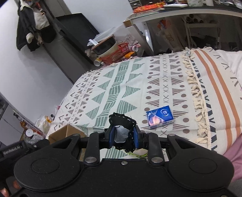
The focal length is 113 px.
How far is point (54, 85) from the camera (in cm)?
145.2
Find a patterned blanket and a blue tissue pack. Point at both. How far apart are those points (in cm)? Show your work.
Patterned blanket: pixel (128, 85), depth ≈ 47.1 cm
Blue tissue pack: pixel (160, 116), depth ≈ 29.8 cm
Gap in the image plane ≈ 13.5 cm
Depth gap = 47.1 - 29.8 = 17.3 cm
Distance = √(gap in the image plane² + depth gap²) = √(13.5² + 17.3²) = 21.9 cm
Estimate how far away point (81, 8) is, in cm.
77.2
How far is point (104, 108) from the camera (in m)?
0.46
